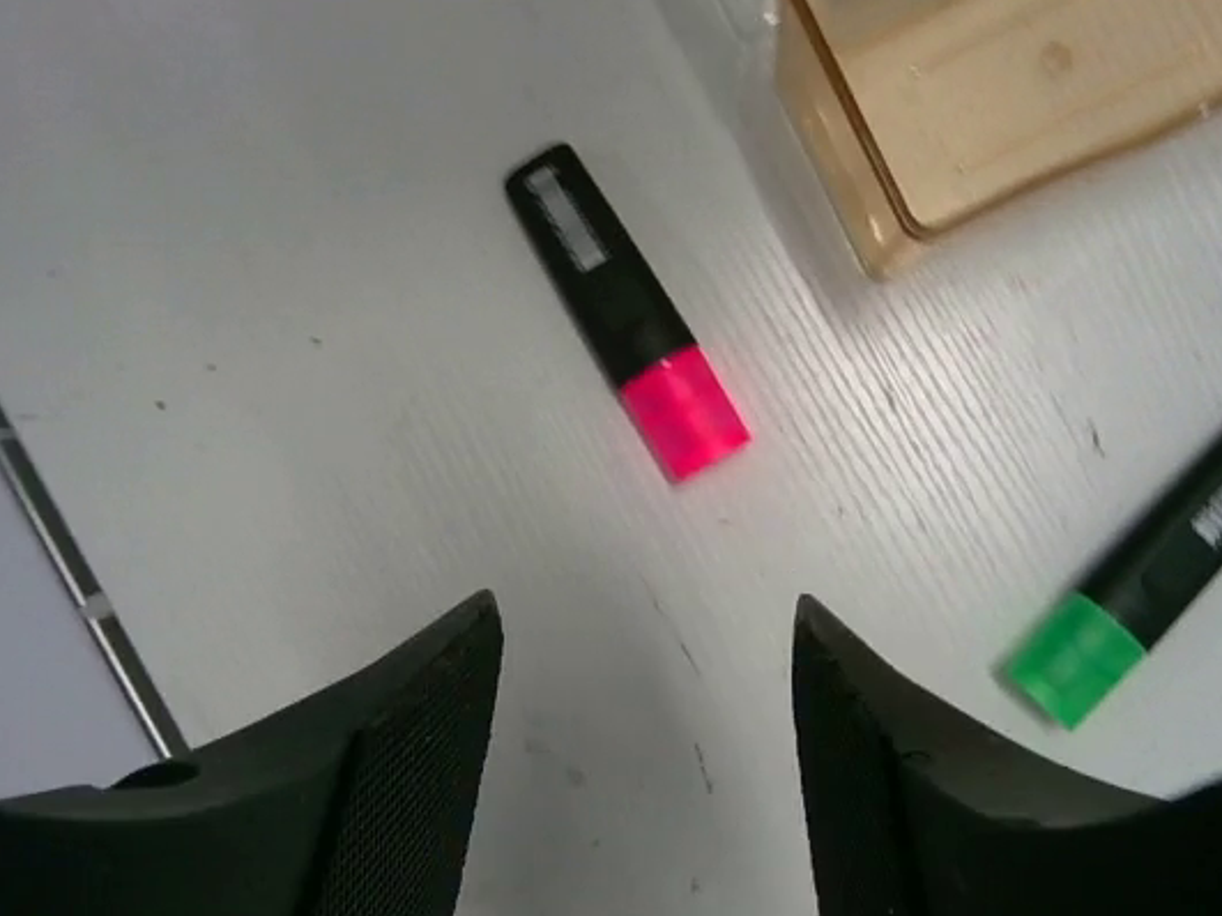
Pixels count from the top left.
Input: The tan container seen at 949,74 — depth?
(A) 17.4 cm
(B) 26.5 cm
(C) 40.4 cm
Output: (B) 26.5 cm
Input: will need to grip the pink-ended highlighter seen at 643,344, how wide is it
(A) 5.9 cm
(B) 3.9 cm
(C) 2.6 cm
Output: (C) 2.6 cm
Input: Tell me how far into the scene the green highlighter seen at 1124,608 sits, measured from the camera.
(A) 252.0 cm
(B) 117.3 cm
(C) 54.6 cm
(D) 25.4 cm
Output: (D) 25.4 cm
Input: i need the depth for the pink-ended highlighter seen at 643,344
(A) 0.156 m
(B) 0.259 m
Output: (B) 0.259 m
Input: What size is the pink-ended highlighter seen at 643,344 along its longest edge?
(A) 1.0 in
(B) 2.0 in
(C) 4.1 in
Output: (C) 4.1 in
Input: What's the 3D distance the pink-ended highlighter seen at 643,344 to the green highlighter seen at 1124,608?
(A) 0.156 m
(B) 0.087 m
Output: (A) 0.156 m
